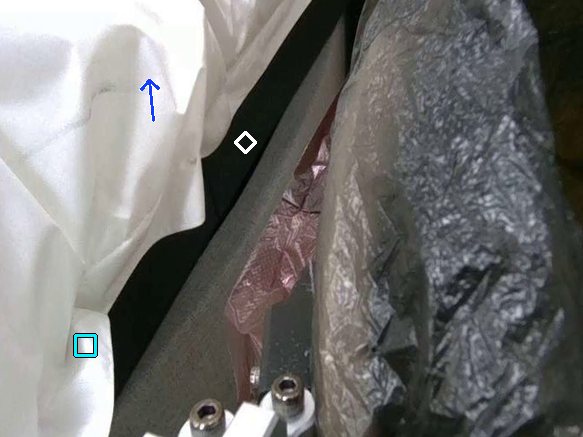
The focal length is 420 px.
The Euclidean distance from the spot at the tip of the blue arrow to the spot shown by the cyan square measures 152 mm.
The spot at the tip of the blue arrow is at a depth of 318 mm.
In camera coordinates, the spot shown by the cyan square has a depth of 294 mm.
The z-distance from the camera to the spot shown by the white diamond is 592 mm.
